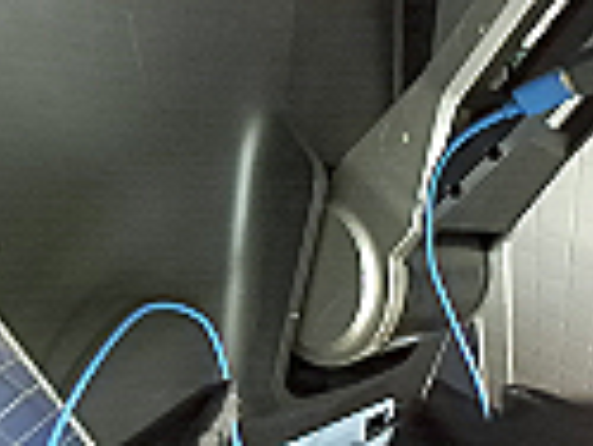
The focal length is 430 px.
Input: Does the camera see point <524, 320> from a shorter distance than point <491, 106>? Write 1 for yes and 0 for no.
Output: 0
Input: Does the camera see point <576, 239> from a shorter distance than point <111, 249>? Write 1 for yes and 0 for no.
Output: 0
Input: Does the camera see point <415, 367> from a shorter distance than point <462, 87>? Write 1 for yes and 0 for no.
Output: 0
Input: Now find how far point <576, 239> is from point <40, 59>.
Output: 46.5 inches.
